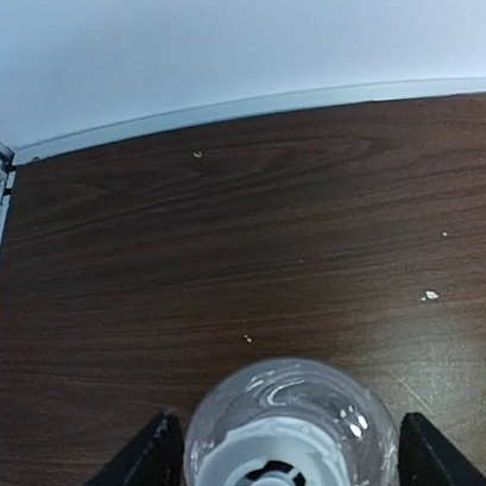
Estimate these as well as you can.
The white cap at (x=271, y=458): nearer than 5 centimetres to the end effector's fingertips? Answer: Yes.
